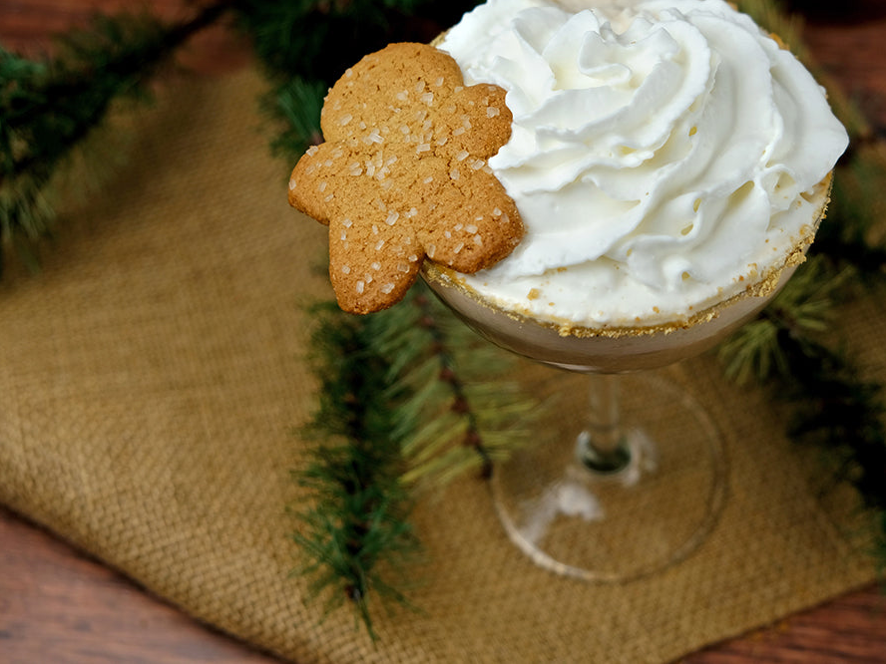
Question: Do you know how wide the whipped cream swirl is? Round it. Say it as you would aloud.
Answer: Nine centimetres.

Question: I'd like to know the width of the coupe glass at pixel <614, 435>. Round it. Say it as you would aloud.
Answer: Ten centimetres.

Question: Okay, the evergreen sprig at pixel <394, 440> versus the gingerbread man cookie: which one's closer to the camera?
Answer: The gingerbread man cookie.

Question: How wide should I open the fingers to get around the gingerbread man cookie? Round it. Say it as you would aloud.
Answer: Six centimetres.

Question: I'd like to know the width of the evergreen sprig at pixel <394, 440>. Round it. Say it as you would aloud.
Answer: Five centimetres.

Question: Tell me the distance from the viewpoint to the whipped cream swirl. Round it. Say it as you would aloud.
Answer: Forty-one centimetres.

